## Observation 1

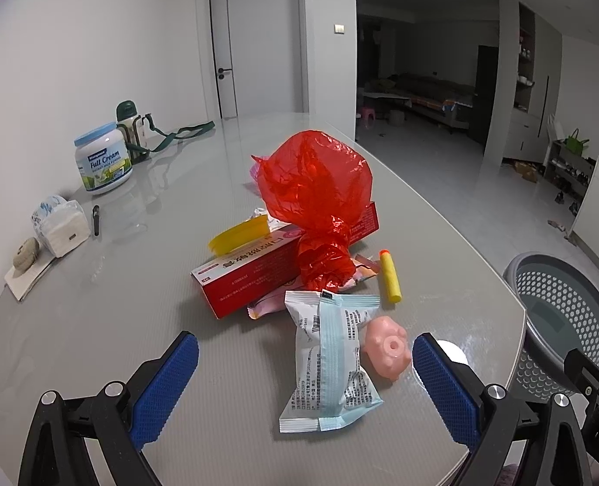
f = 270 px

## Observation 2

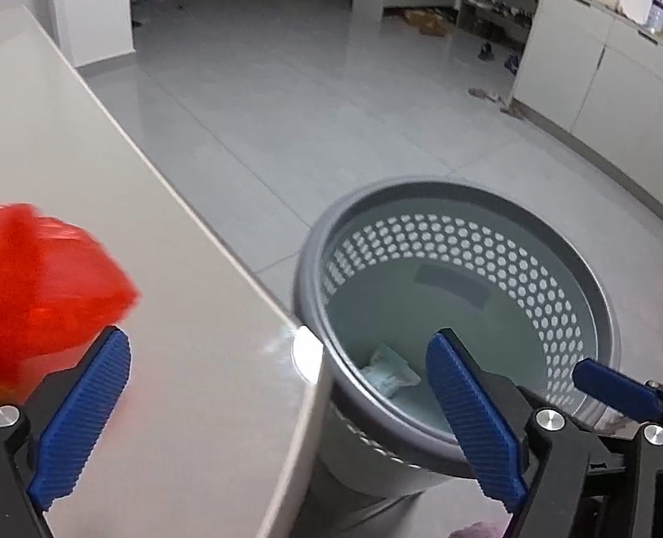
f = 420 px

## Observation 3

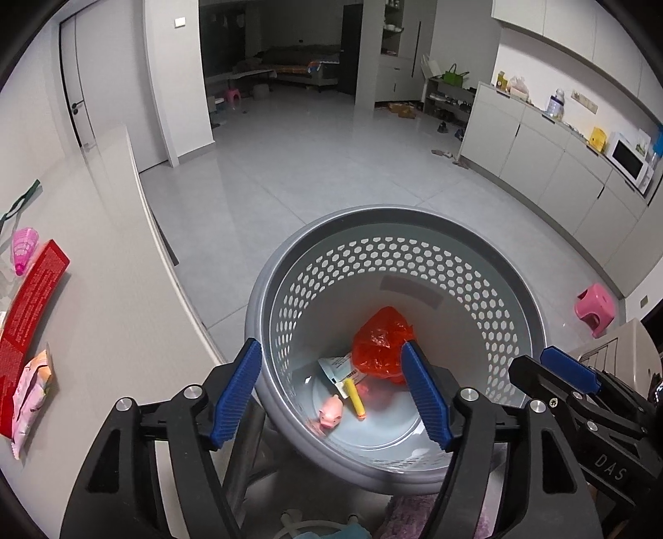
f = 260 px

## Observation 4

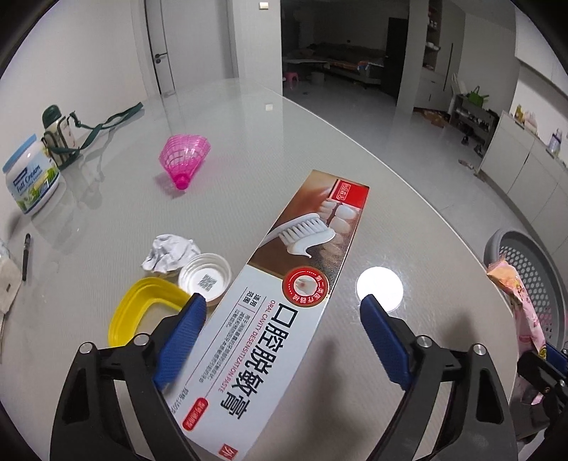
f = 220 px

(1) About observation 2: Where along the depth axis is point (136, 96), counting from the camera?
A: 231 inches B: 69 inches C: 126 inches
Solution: B
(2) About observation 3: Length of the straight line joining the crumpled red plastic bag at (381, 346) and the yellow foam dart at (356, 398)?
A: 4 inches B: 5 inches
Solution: A
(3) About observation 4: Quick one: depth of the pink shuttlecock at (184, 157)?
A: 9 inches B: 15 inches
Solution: A
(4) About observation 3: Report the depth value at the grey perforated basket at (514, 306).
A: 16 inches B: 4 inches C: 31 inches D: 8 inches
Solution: D
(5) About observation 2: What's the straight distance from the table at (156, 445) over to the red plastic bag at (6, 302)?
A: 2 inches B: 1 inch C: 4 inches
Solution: C
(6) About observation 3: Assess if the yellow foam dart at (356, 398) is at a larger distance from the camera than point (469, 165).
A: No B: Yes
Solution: A
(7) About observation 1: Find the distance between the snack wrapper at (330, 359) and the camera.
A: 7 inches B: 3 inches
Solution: A
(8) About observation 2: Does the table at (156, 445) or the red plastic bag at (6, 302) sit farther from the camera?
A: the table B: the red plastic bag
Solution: A
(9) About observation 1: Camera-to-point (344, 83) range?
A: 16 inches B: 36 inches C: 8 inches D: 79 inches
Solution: D
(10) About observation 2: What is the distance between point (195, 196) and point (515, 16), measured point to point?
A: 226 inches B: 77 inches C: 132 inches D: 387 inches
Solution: C
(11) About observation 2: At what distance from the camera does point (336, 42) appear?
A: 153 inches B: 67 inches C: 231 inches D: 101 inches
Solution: D
